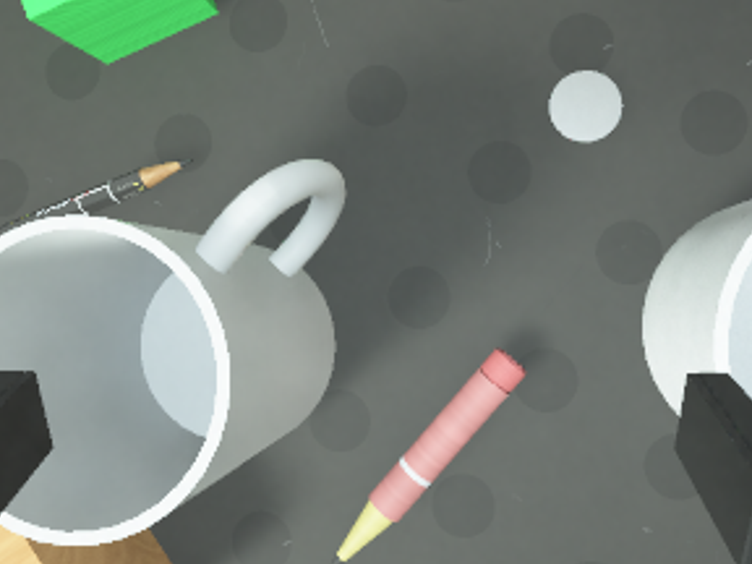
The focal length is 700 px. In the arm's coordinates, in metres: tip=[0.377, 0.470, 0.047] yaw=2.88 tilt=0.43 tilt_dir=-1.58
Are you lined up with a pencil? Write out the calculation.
Pencil: pixel (71, 204)
Spot straight below the gripper: (434, 347)
Error right in the image ≈ -0.131 m
Error up in the image ≈ 0.051 m
Image right, in the arm's axes = (cos(yaw), sin(yaw)) = (cos(2.88), sin(2.88)) = (-0.966, 0.259)
Image up, in the arm's axes = (-sin(yaw), cos(yaw)) = (-0.259, -0.966)
Move = error right × image right + error up × image up = -0.131 × (-0.966, 0.259) + 0.051 × (-0.259, -0.966) = (0.113, -0.083) m
Target = tip + move = (0.377, 0.470) + (0.113, -0.083) = (0.490, 0.387) m
Distance to move = √(0.113² + (-0.083)²) = 0.140 m
Lined up (within 0.02 m)? 0.140 ≥ 0.02, so no
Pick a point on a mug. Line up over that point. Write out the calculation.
Mug: pixel (144, 351)
Spot straight below the gripper: (434, 347)
Error right in the image ≈ -0.104 m
Error up in the image ≈ -0.002 m
Image right, in the arm's axes = (cos(yaw), sin(yaw)) = (cos(2.88), sin(2.88)) = (-0.966, 0.259)
Image up, in the arm's axes = (-sin(yaw), cos(yaw)) = (-0.259, -0.966)
Move = error right × image right + error up × image up = -0.104 × (-0.966, 0.259) + (-0.002) × (-0.259, -0.966) = (0.101, -0.025) m
Target = tip + move = (0.377, 0.470) + (0.101, -0.025) = (0.478, 0.445) m
Distance to move = √(0.101² + (-0.025)²) = 0.104 m
Lined up already (within 0.02 m)? 0.104 ≥ 0.02, so no
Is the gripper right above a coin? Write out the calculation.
Coin: pixel (586, 105)
Spot straight below the gripper: (434, 347)
Error right in the image ≈ 0.053 m
Error up in the image ≈ 0.084 m
Image right, in the arm's axes = (cos(yaw), sin(yaw)) = (cos(2.88), sin(2.88)) = (-0.966, 0.259)
Image up, in the arm's axes = (-sin(yaw), cos(yaw)) = (-0.259, -0.966)
Move = error right × image right + error up × image up = 0.053 × (-0.966, 0.259) + 0.084 × (-0.259, -0.966) = (-0.073, -0.067) m
Target = tip + move = (0.377, 0.470) + (-0.073, -0.067) = (0.304, 0.403) m
Distance to move = √((-0.073)² + (-0.067)²) = 0.099 m
Lined up (within 0.02 m)? 0.099 ≥ 0.02, so no
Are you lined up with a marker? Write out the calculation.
Marker: pixel (434, 450)
Spot straight below the gripper: (434, 347)
Error right in the image ≈ 0.002 m
Error up in the image ≈ -0.033 m
Image right, in the arm's axes = (cos(yaw), sin(yaw)) = (cos(2.88), sin(2.88)) = (-0.966, 0.259)
Image up, in the arm's axes = (-sin(yaw), cos(yaw)) = (-0.259, -0.966)
Move = error right × image right + error up × image up = 0.002 × (-0.966, 0.259) + (-0.033) × (-0.259, -0.966) = (0.007, 0.032) m
Target = tip + move = (0.377, 0.470) + (0.007, 0.032) = (0.384, 0.502) m
Distance to move = √(0.007² + 0.032²) = 0.033 m
Lined up (within 0.02 m)? 0.033 ≥ 0.02, so no
